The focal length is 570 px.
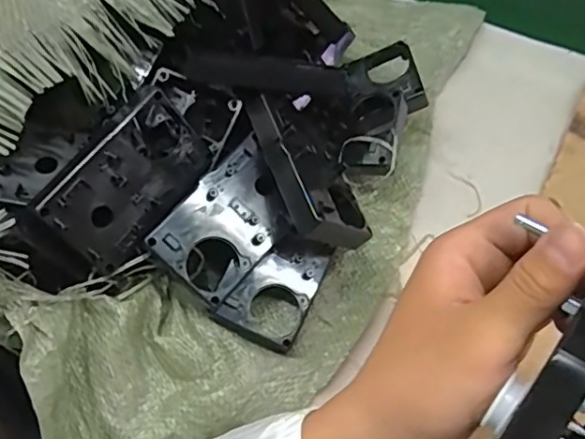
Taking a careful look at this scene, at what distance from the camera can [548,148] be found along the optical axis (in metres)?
0.465

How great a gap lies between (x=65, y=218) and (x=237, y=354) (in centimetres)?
13.1

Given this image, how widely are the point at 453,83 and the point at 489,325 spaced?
33.1cm

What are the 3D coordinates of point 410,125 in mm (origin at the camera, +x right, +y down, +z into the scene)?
(96, -77, 471)

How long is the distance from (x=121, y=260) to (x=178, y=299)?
5.5 cm

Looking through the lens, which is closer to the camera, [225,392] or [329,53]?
[225,392]

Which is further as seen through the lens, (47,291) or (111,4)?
(111,4)

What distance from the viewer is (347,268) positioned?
1.320ft

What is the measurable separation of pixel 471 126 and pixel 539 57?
9.9cm

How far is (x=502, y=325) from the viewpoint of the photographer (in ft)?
0.714

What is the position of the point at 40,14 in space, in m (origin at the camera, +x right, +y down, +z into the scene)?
(-0.152, -0.124, 0.346)

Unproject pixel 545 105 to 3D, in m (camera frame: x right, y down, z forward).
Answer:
(0.213, -0.096, 0.486)

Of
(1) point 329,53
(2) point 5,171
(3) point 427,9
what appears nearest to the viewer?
(2) point 5,171

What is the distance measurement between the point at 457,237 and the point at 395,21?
340 mm

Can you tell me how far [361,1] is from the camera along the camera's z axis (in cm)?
53.9

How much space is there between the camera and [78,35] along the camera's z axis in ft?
1.175

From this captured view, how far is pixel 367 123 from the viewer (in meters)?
0.439

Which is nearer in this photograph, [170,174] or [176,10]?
[170,174]

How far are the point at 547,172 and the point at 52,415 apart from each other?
39.3 cm

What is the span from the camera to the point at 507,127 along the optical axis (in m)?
0.477

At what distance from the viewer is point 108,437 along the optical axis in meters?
0.349

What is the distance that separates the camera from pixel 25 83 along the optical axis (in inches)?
12.60

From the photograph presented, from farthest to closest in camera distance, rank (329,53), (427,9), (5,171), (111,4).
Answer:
(427,9) → (329,53) → (111,4) → (5,171)
